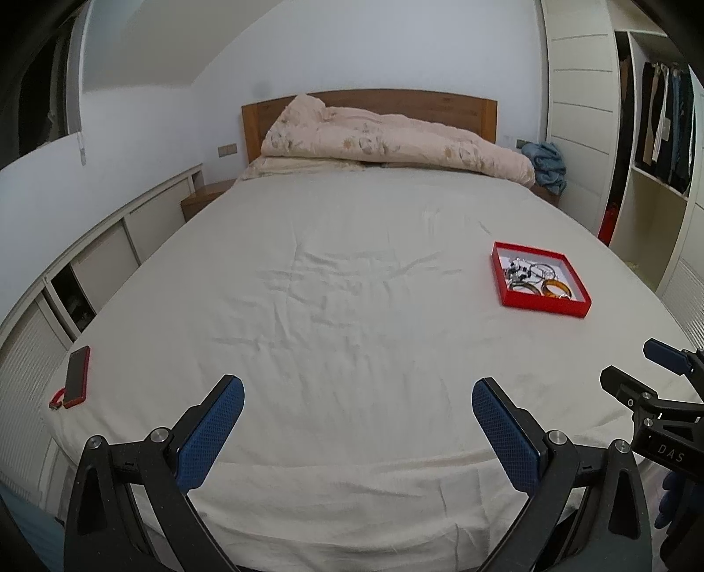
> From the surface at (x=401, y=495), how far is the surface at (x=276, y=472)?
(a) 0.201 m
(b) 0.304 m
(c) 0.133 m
c
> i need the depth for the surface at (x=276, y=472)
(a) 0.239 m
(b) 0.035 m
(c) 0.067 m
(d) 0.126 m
a
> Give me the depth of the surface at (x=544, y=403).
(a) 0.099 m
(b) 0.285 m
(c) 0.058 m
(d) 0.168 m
b
